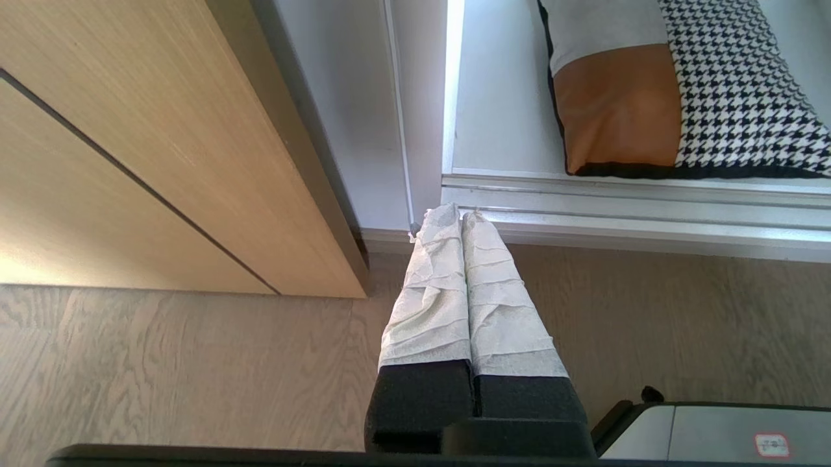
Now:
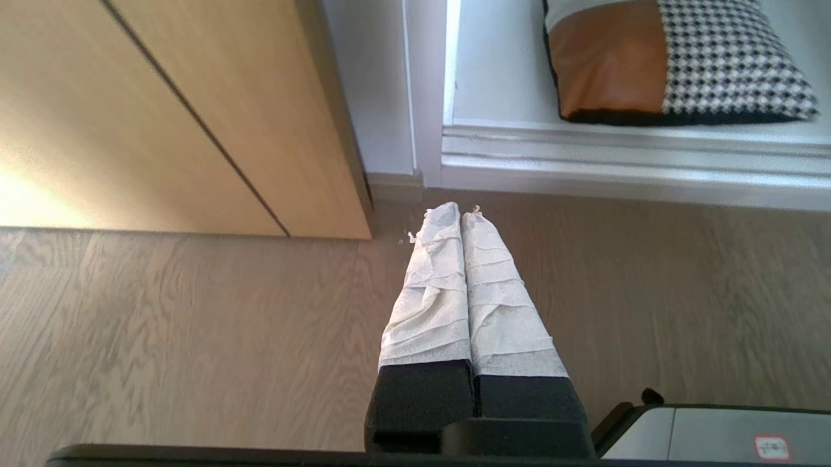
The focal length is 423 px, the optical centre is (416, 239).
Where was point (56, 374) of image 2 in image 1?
[29, 449]
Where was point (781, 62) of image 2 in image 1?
[804, 116]
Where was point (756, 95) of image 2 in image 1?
[776, 149]
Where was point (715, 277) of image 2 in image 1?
[732, 339]
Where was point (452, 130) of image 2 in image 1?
[452, 180]
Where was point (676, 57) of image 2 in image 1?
[691, 109]
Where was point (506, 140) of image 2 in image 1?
[509, 191]
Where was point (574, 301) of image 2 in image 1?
[582, 366]
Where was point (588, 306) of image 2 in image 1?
[597, 371]
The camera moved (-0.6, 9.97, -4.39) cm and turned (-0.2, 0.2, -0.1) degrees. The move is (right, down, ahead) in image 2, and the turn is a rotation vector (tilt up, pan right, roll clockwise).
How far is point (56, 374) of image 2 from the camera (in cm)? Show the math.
Same point in image 1: (29, 449)
Lens distortion: small
With the camera's turn undone = (29, 449) rotated by (0.2, -0.2, 0.1) degrees = (27, 447)
Parallax in y = 447 - 374 = 73 px
Pixels from centre = 447 - 239 = 208 px
Depth = (focal length · move down - pixels from centre · move ahead) / parallax = (423 · 9.97 - 208 · (-4.39)) / 73 = (4217.31 - (-913.12)) / 73 = 5130.43 / 73 = 70.3 cm
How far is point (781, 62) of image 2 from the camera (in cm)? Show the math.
Same point in image 1: (804, 116)
Lens distortion: small
With the camera's turn undone = (804, 116) rotated by (0.2, -0.2, 0.1) degrees = (802, 115)
Parallax in y = 115 - 62 = 53 px
Pixels from centre = 115 - 239 = -124 px
Depth = (focal length · move down - pixels from centre · move ahead) / parallax = (423 · 9.97 - (-124) · (-4.39)) / 53 = (4217.31 - 544.36) / 53 = 3672.95 / 53 = 69.3 cm
